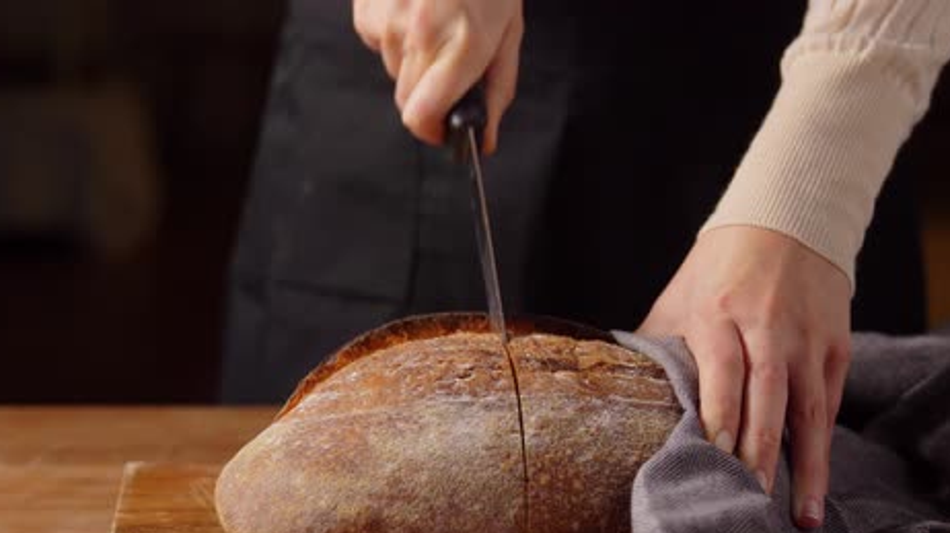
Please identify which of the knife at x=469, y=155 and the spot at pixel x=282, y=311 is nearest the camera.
The knife at x=469, y=155.

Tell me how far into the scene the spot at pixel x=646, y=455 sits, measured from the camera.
Roughly 134.5 cm.

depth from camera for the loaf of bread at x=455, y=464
Roughly 132.4 cm.

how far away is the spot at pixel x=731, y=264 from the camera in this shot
Roughly 140.4 cm.

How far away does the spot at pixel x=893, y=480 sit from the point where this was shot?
Roughly 150.6 cm.

